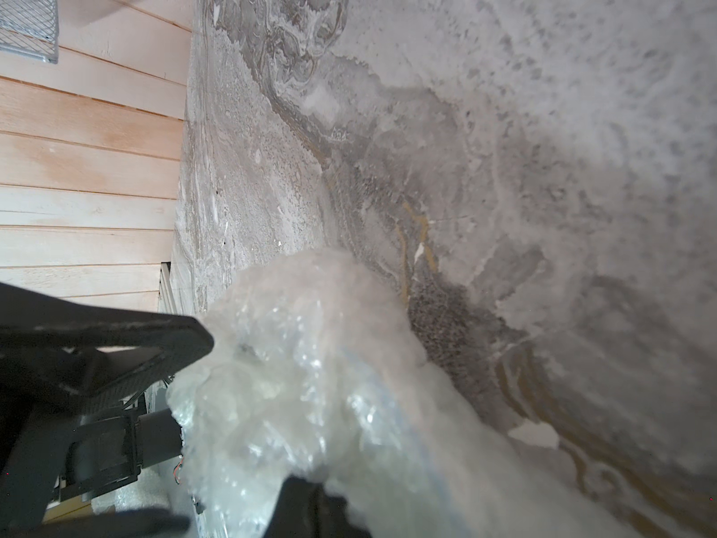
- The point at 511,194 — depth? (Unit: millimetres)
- 96 millimetres.
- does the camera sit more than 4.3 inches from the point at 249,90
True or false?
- True.
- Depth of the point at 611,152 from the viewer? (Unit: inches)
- 3.1 inches.
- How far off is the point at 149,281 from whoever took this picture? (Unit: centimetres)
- 58.9 centimetres.
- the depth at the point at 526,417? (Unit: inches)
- 3.8 inches.
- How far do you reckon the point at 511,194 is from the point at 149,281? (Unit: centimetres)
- 69.8 centimetres.
